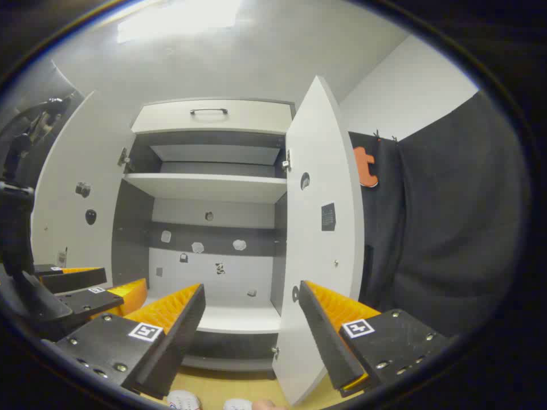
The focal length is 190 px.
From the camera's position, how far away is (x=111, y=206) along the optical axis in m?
0.33

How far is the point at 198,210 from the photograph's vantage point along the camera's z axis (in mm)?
652

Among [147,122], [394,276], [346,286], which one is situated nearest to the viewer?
[346,286]

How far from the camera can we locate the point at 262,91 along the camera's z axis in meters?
1.48

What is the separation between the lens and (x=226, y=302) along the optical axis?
1.917 ft

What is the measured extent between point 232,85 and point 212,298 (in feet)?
6.16

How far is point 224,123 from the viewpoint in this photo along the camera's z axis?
1.475 feet

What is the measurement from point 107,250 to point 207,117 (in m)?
0.50

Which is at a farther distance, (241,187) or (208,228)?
(208,228)

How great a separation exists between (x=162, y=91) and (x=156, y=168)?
1.36 meters

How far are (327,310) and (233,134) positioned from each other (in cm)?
49.9

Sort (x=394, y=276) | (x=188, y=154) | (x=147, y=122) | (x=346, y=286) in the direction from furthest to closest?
(x=394, y=276) > (x=188, y=154) > (x=147, y=122) > (x=346, y=286)

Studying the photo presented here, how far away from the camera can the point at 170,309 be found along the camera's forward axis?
8.6 centimetres

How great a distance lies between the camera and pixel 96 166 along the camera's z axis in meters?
0.26

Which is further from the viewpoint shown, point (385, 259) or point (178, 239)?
point (385, 259)

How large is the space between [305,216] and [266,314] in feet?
1.49

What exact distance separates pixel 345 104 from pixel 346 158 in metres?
2.10

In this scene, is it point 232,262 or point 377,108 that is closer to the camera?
point 232,262

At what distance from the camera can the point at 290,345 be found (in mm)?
278

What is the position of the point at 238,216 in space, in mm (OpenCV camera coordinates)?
(-131, 50, 673)

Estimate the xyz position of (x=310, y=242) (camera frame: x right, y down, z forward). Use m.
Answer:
(0.061, 0.068, 0.281)

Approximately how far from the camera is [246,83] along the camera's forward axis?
136.2 centimetres

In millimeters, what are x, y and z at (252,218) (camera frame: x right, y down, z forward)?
(-80, 57, 679)
